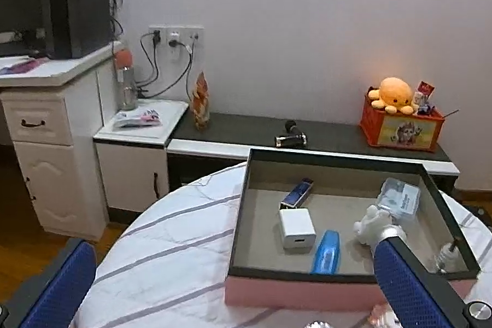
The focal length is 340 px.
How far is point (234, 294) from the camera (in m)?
0.32
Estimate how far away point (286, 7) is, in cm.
131.5
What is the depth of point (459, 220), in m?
0.43
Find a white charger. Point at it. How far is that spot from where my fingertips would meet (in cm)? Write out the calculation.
Where the fingertips would meet: at (231, 230), depth ~ 13.1 cm
White charger: at (296, 225), depth ~ 40.2 cm
Forward = object depth - fingertip depth = 40.2 - 13.1 = 27.1 cm
Right of the fingertips ~ 7.9 cm
Down from the fingertips ~ 6.8 cm
Total distance = sqrt(forward**2 + right**2 + down**2) = sqrt(27.1**2 + 7.9**2 + 6.8**2) = 29.0 cm
